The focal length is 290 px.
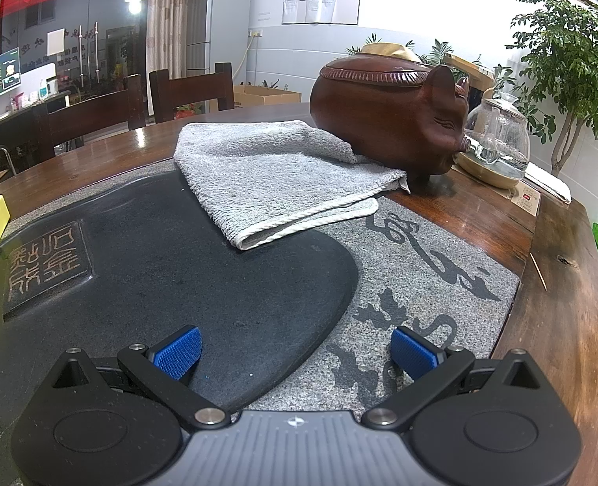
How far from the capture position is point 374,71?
28.0cm

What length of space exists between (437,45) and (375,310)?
2.281 m

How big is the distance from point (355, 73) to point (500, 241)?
24.7cm

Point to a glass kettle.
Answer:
(496,140)

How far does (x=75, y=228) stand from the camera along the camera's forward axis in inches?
8.45

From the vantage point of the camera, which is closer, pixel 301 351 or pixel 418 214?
pixel 301 351

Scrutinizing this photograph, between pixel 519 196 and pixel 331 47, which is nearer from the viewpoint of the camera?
pixel 519 196

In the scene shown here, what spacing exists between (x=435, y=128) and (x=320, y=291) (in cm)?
22.8

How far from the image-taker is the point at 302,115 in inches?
22.15

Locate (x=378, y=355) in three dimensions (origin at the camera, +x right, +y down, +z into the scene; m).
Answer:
(0.042, 0.059, 0.143)

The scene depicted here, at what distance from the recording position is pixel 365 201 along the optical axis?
27.3cm

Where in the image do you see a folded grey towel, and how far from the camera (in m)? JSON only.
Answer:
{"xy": [280, 176], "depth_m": 0.291}

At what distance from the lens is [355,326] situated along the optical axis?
15.9cm

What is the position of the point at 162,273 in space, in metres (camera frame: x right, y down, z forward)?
(-0.093, 0.020, 0.184)

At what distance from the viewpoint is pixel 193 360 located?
12.3 centimetres

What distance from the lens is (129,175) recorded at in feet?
0.991

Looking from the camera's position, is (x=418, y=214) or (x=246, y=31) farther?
(x=246, y=31)

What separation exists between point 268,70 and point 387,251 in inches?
129.68

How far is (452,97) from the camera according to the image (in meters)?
0.257
